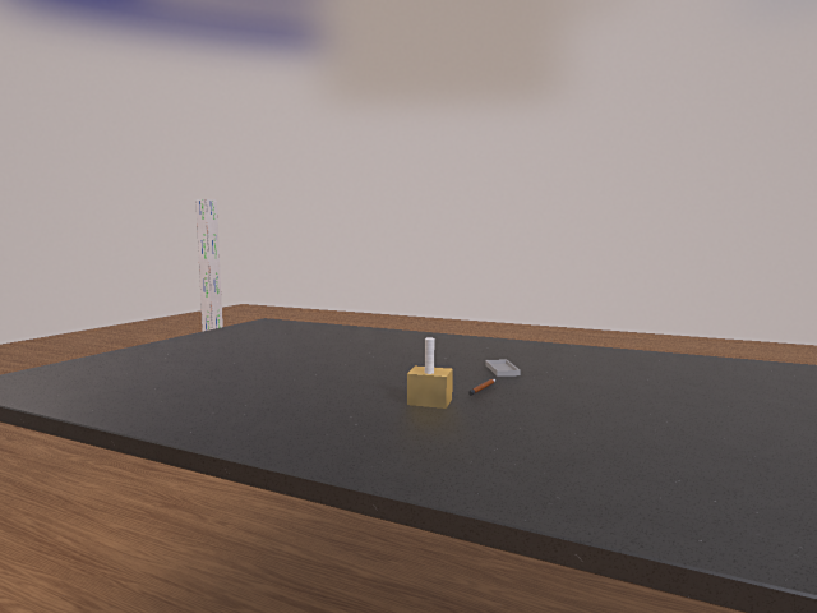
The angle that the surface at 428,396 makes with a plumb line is 0 degrees.
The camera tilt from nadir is 82 degrees.
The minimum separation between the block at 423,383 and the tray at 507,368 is 180mm.
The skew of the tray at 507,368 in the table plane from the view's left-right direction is 84 degrees.
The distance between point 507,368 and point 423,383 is 303mm.
